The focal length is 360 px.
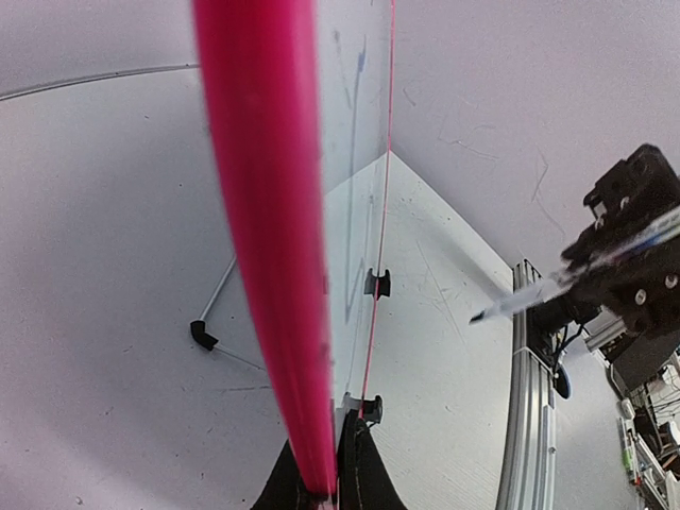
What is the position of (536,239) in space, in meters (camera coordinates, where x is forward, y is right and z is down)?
(0.722, 0.459, -0.020)

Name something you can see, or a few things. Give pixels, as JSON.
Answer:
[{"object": "marker", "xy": [529, 301]}]

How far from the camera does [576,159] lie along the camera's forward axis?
614mm

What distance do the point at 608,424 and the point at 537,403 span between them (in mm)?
344

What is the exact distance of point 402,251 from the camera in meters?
0.51

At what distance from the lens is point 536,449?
1.224 feet

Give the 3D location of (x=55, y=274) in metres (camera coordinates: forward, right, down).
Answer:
(0.218, -0.207, 0.020)

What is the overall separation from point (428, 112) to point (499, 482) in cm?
68.2

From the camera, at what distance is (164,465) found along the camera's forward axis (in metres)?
0.19

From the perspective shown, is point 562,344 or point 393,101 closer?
point 562,344

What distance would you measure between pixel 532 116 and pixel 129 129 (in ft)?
2.32

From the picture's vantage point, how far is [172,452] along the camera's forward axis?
0.641 ft

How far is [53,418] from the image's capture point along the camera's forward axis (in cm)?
16.2

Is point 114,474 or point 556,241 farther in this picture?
point 556,241

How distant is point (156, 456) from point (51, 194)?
9.24 inches

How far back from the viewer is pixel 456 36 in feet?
2.04

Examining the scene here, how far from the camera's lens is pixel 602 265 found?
11.9 cm
